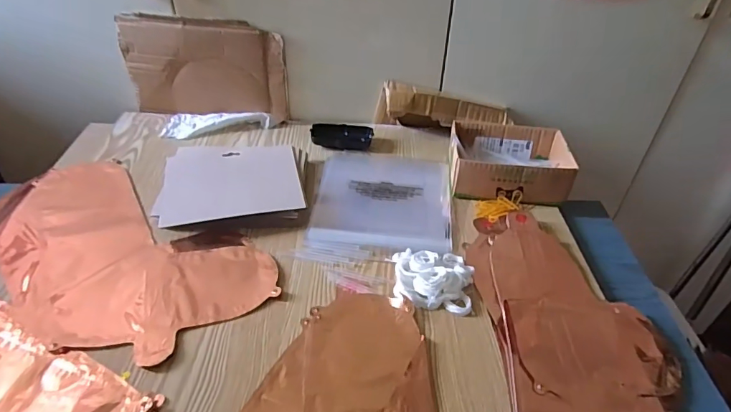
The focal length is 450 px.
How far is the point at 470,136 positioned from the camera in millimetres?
788

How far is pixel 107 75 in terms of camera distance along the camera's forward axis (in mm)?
1153

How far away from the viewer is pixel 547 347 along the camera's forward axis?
0.49 m

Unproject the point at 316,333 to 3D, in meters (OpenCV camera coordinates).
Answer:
(-0.055, 0.145, 0.516)

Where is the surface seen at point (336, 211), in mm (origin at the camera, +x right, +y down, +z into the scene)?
(-42, 8, 680)

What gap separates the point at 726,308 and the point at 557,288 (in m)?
1.09

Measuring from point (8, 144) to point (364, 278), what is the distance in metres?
0.96

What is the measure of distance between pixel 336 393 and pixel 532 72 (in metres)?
0.69

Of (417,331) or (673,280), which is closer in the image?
(417,331)

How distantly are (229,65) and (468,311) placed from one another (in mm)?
612

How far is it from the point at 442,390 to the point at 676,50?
2.537 feet

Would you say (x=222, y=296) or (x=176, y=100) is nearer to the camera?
(x=222, y=296)

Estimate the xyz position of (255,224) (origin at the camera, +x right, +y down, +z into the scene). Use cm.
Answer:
(-15.7, 2.6, 65.0)

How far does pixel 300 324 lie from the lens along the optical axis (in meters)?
0.53

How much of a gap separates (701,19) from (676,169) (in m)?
0.48

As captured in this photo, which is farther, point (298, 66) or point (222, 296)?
point (298, 66)

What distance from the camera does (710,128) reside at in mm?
1036

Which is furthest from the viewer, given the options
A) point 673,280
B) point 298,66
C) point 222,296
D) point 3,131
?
point 673,280

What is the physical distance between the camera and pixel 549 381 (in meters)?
0.47

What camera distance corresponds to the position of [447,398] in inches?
18.12

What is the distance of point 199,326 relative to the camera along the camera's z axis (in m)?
0.52

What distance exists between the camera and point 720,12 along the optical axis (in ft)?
2.57

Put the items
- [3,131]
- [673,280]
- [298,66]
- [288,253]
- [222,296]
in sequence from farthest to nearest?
[673,280]
[3,131]
[298,66]
[288,253]
[222,296]
